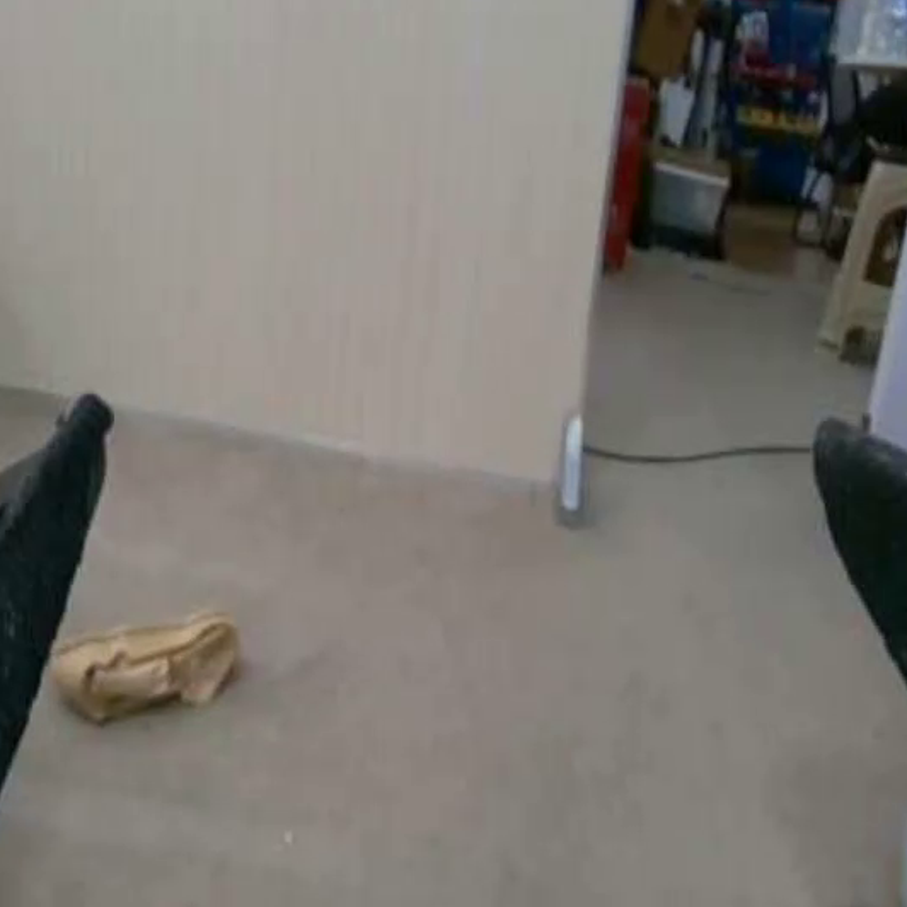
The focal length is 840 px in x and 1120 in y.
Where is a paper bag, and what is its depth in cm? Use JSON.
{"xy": [149, 665], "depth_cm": 83.8}
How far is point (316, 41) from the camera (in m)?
1.348
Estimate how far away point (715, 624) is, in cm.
114.7
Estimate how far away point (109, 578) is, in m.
1.053
